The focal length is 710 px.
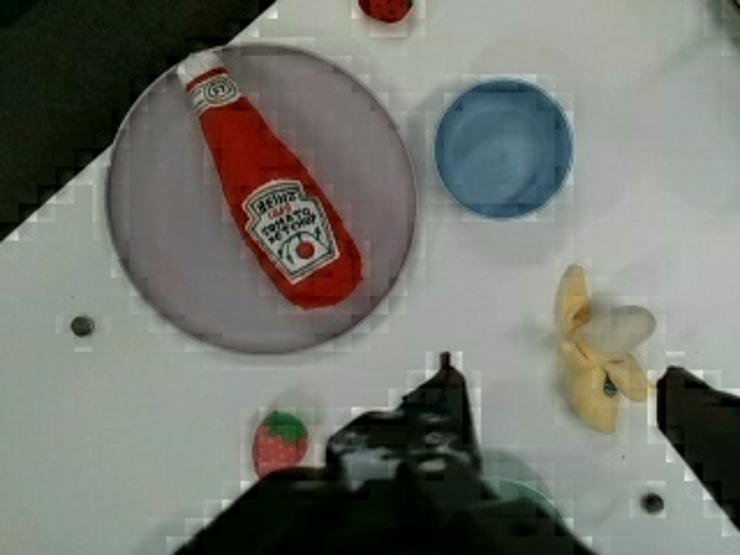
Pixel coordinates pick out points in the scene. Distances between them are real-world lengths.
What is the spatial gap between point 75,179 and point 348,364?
0.273 metres

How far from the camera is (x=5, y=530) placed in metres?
0.619

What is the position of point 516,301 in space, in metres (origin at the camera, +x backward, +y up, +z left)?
(-0.591, -0.020, -0.123)

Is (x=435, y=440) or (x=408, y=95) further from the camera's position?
(x=408, y=95)

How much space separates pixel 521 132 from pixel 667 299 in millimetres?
186

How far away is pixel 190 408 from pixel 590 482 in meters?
0.340

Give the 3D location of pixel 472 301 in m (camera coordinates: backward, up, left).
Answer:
(-0.594, -0.020, -0.087)

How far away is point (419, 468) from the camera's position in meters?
0.109

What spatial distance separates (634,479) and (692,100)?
32.3cm

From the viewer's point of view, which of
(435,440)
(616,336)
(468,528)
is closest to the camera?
(468,528)

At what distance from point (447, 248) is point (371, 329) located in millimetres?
93

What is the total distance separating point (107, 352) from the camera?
613 millimetres

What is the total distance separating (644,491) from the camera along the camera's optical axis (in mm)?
587

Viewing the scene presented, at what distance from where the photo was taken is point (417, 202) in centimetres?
60.0

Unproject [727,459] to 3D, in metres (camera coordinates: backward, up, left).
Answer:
(-0.144, -0.038, -0.074)

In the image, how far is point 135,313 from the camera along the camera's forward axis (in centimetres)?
61.2

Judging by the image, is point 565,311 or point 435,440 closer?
point 435,440

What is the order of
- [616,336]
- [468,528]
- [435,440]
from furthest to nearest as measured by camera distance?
[616,336]
[435,440]
[468,528]

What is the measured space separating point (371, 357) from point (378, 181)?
0.484 feet

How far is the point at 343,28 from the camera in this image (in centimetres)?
59.9

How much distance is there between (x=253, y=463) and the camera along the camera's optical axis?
60.9 cm

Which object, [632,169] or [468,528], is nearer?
[468,528]

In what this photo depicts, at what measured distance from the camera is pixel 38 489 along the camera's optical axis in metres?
0.617
